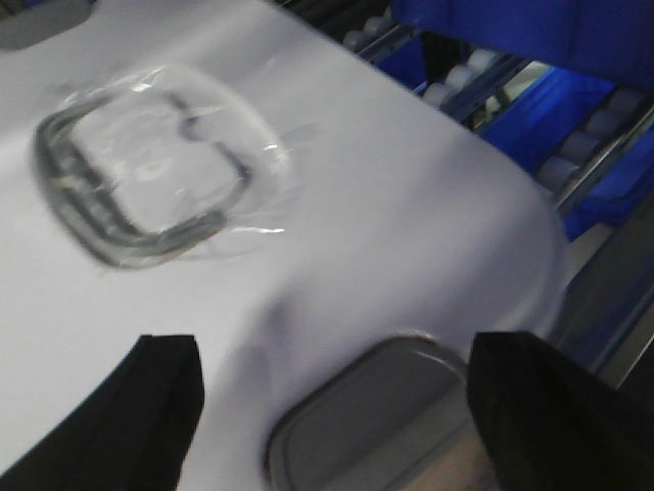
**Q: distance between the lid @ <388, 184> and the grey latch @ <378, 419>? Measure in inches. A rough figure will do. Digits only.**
4

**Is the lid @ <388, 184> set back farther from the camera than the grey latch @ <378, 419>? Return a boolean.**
True

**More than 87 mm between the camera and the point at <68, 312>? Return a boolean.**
True

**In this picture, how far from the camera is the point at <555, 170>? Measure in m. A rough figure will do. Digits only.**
0.40

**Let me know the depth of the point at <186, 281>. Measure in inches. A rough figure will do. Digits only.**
7

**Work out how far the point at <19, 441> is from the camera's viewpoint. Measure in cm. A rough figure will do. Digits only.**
16

